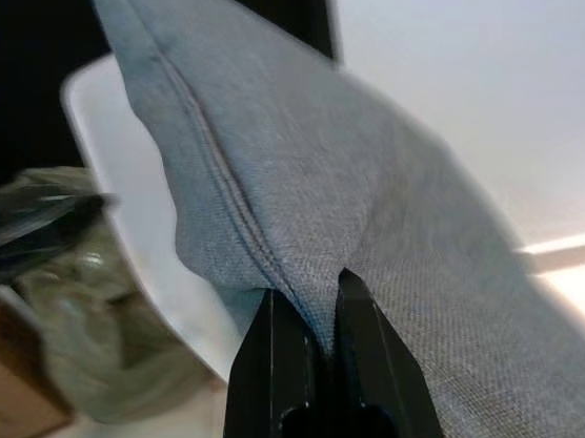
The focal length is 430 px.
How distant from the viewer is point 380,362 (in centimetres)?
7.1

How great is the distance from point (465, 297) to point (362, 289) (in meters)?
0.055

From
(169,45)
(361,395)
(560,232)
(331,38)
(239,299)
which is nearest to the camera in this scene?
(361,395)

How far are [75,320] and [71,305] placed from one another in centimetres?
3.1

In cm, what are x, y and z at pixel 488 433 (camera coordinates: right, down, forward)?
(4.3, 4.8, 9.5)

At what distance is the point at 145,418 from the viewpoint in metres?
0.834

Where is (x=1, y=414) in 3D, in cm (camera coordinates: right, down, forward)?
(-54.6, 36.8, 77.4)

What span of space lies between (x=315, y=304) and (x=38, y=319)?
85.7 centimetres

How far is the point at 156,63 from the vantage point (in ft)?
0.474

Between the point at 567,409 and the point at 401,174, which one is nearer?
the point at 567,409

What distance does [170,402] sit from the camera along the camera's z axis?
0.843 m

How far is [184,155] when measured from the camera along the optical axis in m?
0.124

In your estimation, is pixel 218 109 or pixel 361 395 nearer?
pixel 361 395

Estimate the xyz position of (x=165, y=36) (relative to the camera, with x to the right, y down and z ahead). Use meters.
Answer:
(-0.045, -0.066, 0.151)

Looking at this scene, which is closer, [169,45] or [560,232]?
[169,45]

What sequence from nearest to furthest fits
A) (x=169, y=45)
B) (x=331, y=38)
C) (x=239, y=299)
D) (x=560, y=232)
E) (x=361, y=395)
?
1. (x=361, y=395)
2. (x=239, y=299)
3. (x=169, y=45)
4. (x=331, y=38)
5. (x=560, y=232)

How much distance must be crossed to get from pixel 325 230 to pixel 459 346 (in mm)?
46

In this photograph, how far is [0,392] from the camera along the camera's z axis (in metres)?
0.754

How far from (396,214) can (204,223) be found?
67mm

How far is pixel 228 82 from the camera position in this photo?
140mm

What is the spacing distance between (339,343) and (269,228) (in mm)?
31

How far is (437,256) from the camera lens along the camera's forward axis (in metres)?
0.142

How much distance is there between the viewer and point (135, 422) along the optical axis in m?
0.834
